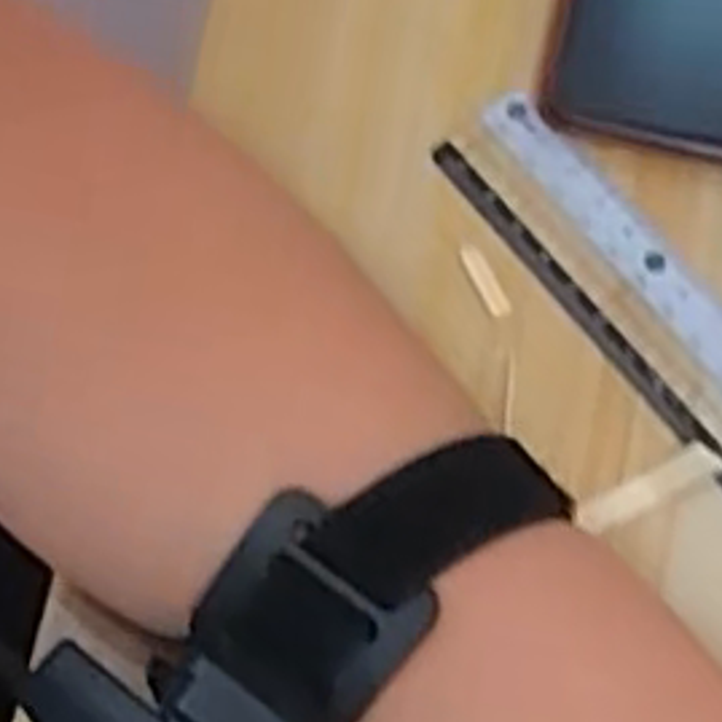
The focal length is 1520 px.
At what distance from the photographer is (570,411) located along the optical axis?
34.8 cm

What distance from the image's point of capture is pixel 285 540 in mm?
271

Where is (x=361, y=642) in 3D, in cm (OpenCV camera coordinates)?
(0.0, 4.9, 26.5)

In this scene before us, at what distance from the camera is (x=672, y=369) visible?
35.2 cm

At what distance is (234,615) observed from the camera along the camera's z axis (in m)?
0.272

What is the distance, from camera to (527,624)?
0.270 m

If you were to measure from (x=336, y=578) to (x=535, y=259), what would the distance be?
121 millimetres

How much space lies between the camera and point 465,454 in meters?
0.286

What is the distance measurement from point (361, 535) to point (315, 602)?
1.4 centimetres

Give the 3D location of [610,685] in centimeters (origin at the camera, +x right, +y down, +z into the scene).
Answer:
(4.4, 5.7, 26.8)

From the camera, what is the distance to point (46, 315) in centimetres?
30.0

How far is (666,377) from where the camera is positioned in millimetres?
352

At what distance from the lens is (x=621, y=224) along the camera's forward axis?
1.188ft

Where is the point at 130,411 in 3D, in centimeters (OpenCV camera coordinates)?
(-4.6, 1.0, 30.2)
